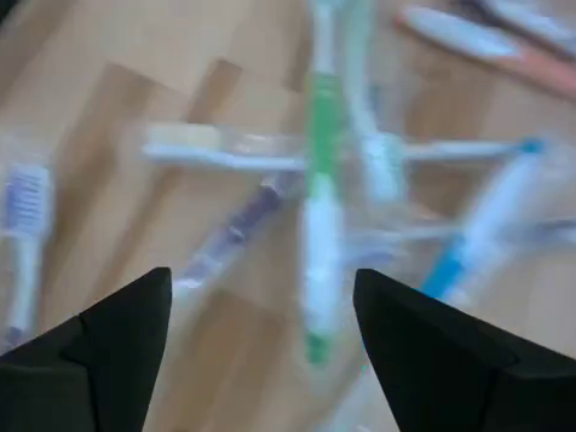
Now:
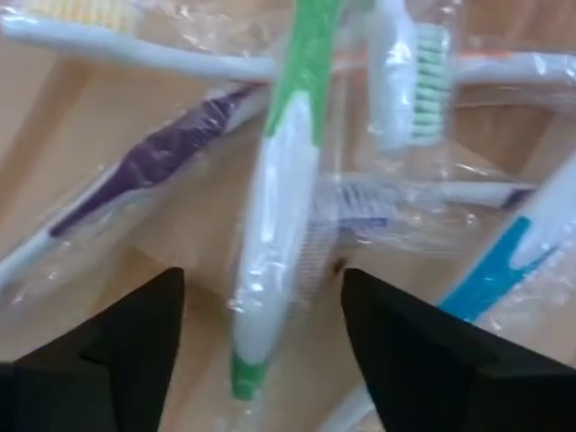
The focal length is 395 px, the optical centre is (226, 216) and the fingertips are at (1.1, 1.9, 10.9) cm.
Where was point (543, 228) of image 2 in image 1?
[477, 243]
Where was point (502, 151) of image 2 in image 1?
[442, 205]
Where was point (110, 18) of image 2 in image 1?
[205, 142]
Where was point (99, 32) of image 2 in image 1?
[200, 150]
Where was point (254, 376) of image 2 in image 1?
[323, 345]
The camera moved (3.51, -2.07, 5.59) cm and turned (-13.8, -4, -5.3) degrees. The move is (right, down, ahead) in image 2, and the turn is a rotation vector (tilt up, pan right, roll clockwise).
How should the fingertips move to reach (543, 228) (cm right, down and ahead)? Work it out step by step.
Match in image 1: (477, 243)
Lens distortion: small
Without the rotation = (477, 243) rotated by (13.8, 4, 5.3) degrees = (520, 172)
Parallax in y = 172 − 228 = -56 px
Pixels from centre = 172 − 216 = -44 px
Depth = (focal length × move down − pixels from centre × move ahead) / parallax = (395 × (-2.07) − (-44) × 5.59) / (-56) = (-817.65 − (-245.96)) / (-56) = -571.69 / (-56) = 10.2 cm
Right of the camera = (x − centre x) × depth / focal length = (543 − 226) × 10.2 / 395 = 8.2 cm
Down from the camera = (y − centre y) × depth / focal length = (228 − 216) × 10.2 / 395 = 0.3 cm
Offset = (right, down, depth) − fingertips = (8.2, 0.3, 10.2) − (1.1, 1.9, 10.9) = (7.1, -1.6, -0.7) cm
Between the fingers? no
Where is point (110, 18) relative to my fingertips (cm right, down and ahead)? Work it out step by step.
Match in image 1: (205, 142)
Lens distortion: small
Without the rotation = (205, 142) rotated by (13.8, 4, 5.3) degrees = (244, 36)
Parallax in x = 244 − 110 = 134 px
Pixels from centre = 244 − 226 = 18 px
Depth = (focal length × move right − pixels from centre × move ahead) / parallax = (395 × 3.51 − 18 × 5.59) / 134 = (1386.45 − 100.62) / 134 = 1285.83 / 134 = 9.6 cm
Right of the camera = (x − centre x) × depth / focal length = (110 − 226) × 9.6 / 395 = -2.8 cm
Down from the camera = (y − centre y) × depth / focal length = (18 − 216) × 9.6 / 395 = -4.8 cm
Offset = (right, down, depth) − fingertips = (-2.8, -4.8, 9.6) − (1.1, 1.9, 10.9) = (-3.9, -6.7, -1.3) cm
Between the fingers? no
